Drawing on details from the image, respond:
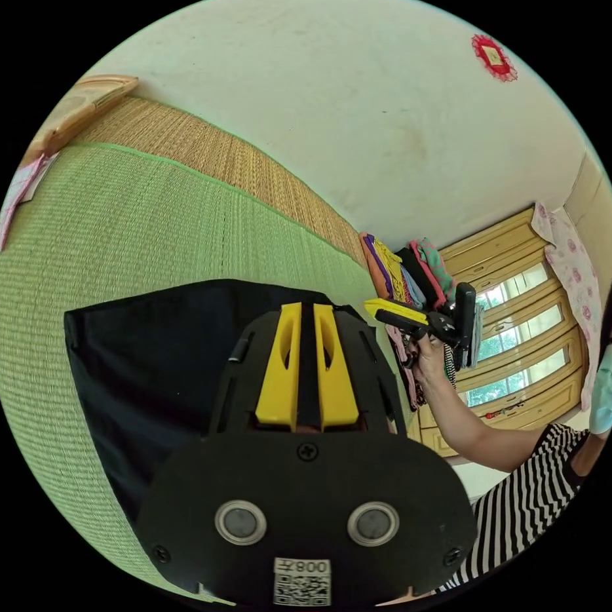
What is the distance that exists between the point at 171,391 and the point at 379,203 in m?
1.008

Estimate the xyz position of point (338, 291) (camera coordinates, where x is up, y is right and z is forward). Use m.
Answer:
(0.040, 0.091, 0.514)

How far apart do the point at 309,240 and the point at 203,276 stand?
330mm

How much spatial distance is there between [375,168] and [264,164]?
45.2cm

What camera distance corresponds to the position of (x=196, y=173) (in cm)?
25.8

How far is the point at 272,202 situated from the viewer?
0.417 metres

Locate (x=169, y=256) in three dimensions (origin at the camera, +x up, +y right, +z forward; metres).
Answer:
(0.064, -0.173, 0.192)

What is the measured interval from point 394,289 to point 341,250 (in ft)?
1.072

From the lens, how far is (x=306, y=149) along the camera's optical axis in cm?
49.2

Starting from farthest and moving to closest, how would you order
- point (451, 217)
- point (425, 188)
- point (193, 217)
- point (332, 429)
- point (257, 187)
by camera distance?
1. point (451, 217)
2. point (425, 188)
3. point (257, 187)
4. point (193, 217)
5. point (332, 429)

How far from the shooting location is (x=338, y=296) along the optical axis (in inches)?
19.84

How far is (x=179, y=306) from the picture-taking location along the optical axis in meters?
0.179

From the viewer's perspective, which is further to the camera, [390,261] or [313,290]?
[390,261]

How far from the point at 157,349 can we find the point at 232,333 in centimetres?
9.3

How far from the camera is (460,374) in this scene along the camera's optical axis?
1.129m

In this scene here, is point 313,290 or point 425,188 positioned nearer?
point 313,290

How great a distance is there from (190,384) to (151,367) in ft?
0.144

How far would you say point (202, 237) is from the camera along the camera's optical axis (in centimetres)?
23.9

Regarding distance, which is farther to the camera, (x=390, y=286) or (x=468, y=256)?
(x=468, y=256)

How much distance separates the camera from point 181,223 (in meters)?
0.217

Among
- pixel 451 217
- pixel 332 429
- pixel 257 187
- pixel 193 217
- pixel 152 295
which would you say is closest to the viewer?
pixel 332 429

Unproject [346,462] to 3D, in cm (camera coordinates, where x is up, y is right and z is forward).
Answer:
(-4.6, 1.2, 4.1)

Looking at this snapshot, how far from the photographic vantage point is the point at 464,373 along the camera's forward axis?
110.7 centimetres
